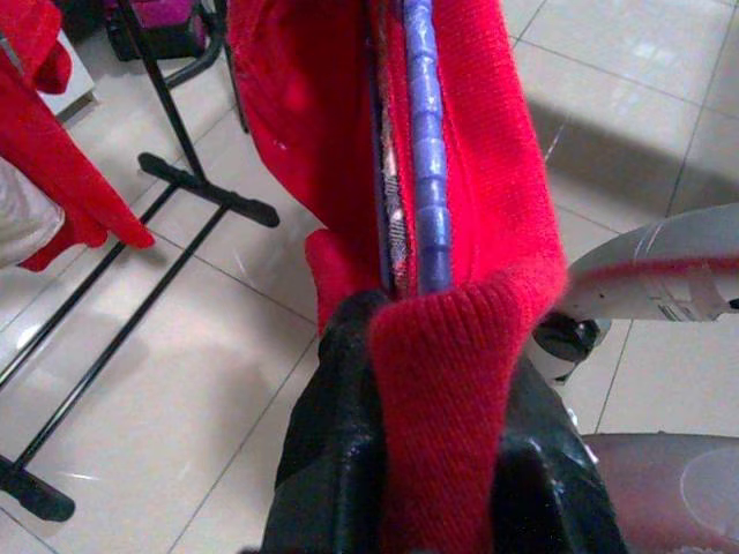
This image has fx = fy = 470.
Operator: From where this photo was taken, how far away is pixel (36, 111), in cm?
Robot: about 56.5 cm
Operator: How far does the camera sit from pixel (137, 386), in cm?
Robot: about 87.2 cm
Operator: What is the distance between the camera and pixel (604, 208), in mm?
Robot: about 1085 mm
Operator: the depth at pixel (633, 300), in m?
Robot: about 0.474 m
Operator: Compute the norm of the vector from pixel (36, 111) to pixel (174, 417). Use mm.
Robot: about 536 mm
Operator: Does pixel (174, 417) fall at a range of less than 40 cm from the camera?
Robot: no
